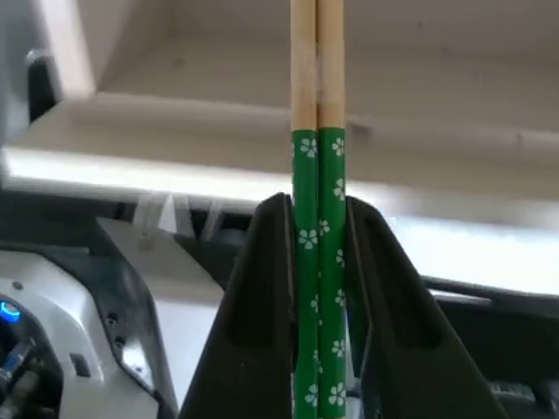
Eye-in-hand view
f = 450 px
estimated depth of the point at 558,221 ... 20 cm
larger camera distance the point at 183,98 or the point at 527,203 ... the point at 183,98
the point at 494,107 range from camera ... 25 cm
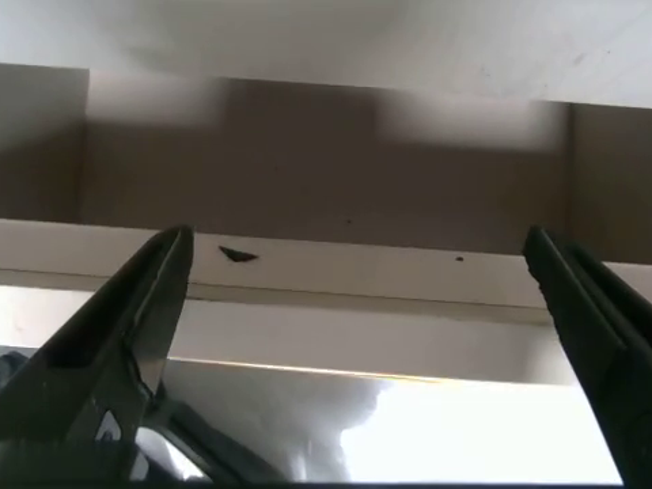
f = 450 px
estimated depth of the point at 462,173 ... 31 cm
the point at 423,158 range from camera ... 31 cm
